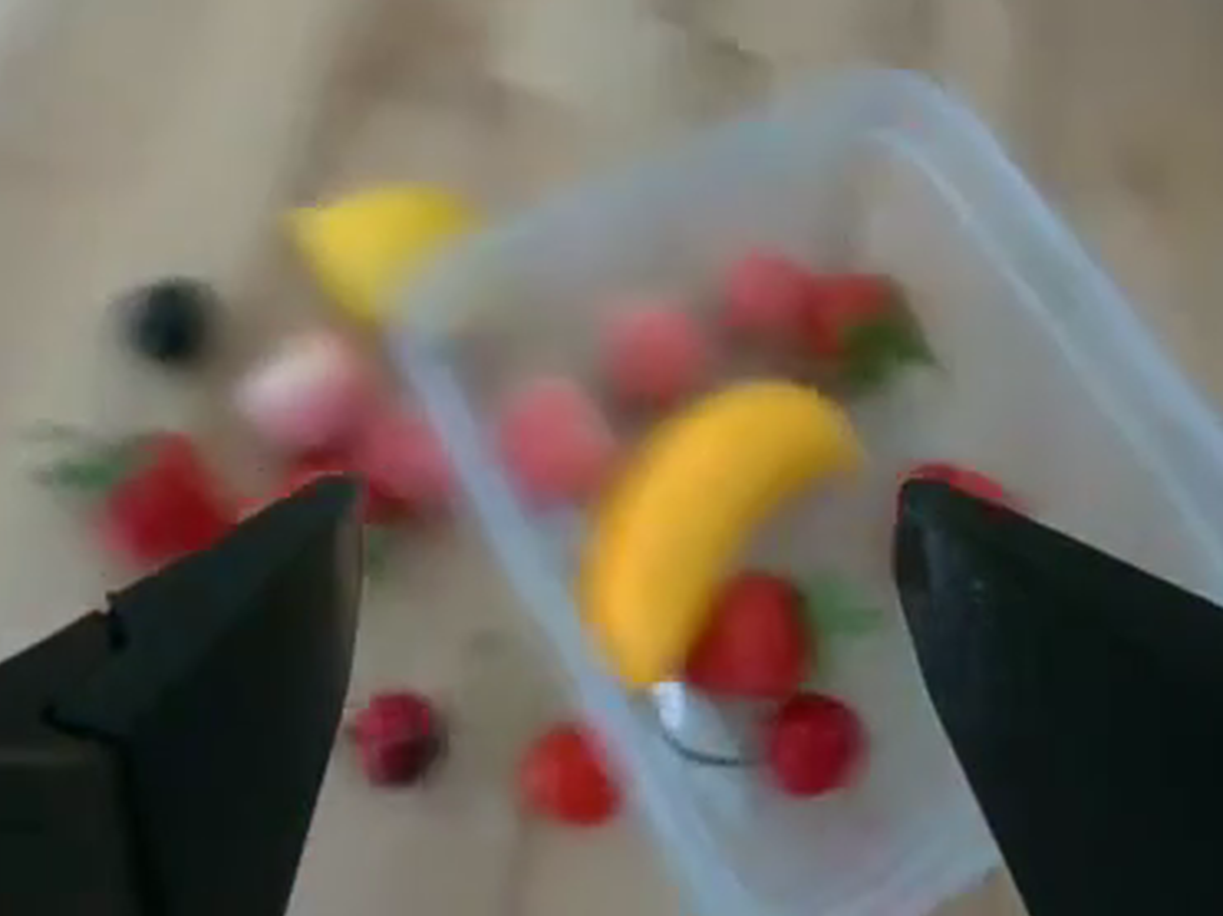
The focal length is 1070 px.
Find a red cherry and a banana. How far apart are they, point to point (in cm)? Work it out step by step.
Red cherry: at (815, 733), depth: about 25.8 cm
Banana: at (759, 439), depth: about 27.8 cm
Gap across the image: about 7.0 cm
Depth gap = 27.8 - 25.8 = 2.0 cm
Total distance = sqrt(gap across the image^2 + depth gap^2) = sqrt(7.0^2 + 2.0^2) = 7.3 cm
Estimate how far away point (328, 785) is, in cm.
26.0
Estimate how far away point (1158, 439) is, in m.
0.331
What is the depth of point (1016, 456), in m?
0.323
